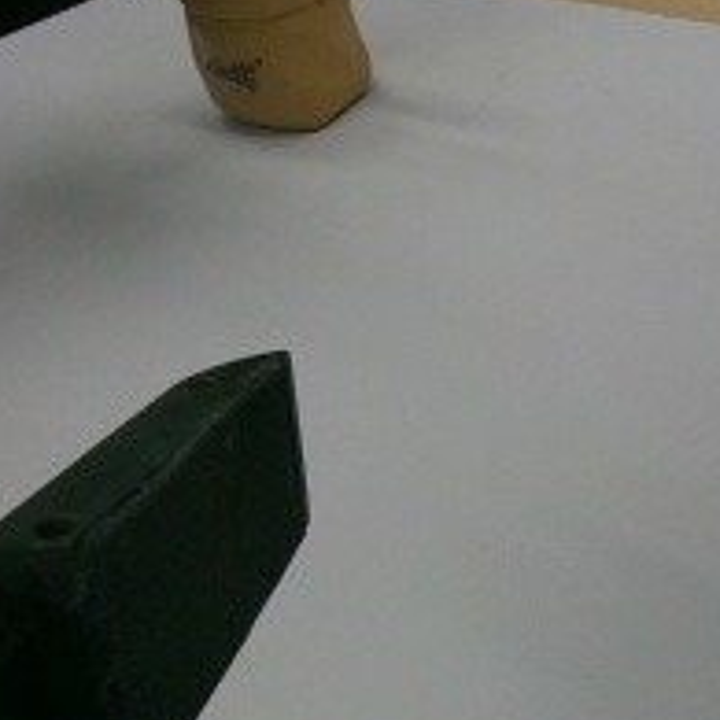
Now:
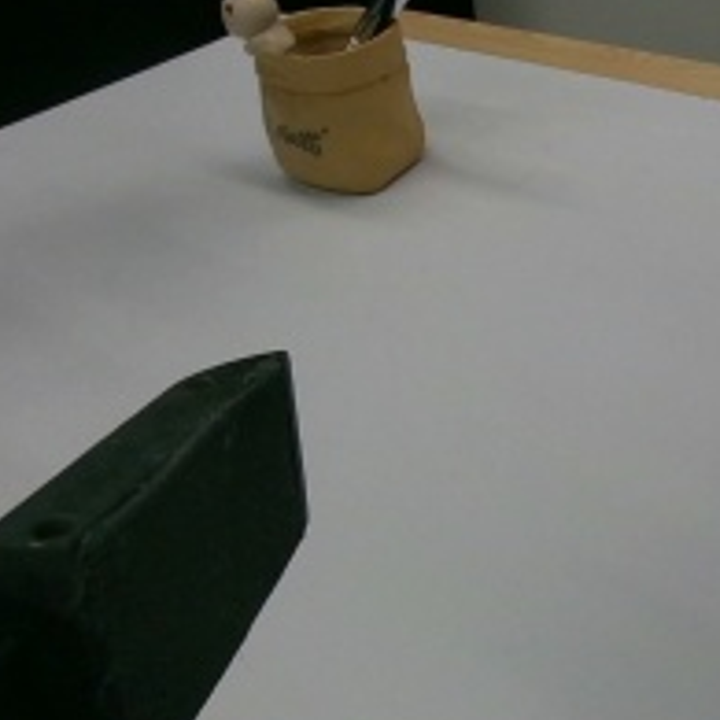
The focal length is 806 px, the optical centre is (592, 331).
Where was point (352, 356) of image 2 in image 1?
[298, 302]
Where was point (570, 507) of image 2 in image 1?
[536, 453]
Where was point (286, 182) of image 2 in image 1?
[221, 121]
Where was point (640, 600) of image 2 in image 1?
[614, 548]
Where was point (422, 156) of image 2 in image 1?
[369, 89]
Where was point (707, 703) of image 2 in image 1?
[688, 655]
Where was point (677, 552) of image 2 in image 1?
[652, 495]
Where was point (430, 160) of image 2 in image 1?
[378, 93]
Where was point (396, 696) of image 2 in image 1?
[352, 664]
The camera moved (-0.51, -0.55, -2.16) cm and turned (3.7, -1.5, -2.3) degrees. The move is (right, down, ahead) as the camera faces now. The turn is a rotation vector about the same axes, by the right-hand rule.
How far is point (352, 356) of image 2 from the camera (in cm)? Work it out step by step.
Match in image 1: (298, 302)
Lens distortion: small
With the camera's turn undone = (298, 302) rotated by (-3.7, 1.5, 2.3) degrees = (322, 343)
Parallax in x = 322 - 352 = -30 px
Pixels from centre = 322 - 592 = -270 px
Depth = (focal length × move right - pixels from centre × move ahead) / parallax = (806 × (-0.51) - (-270) × (-2.16)) / (-30) = (-411.06 - 583.2) / (-30) = -994.26 / (-30) = 33.1 cm
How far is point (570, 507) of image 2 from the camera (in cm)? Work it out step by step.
Match in image 1: (536, 453)
Lens distortion: small
With the camera's turn undone = (536, 453) rotated by (-3.7, 1.5, 2.3) degrees = (551, 505)
Parallax in x = 551 - 570 = -19 px
Pixels from centre = 551 - 592 = -41 px
Depth = (focal length × move right - pixels from centre × move ahead) / parallax = (806 × (-0.51) - (-41) × (-2.16)) / (-19) = (-411.06 - 88.56) / (-19) = -499.62 / (-19) = 26.3 cm
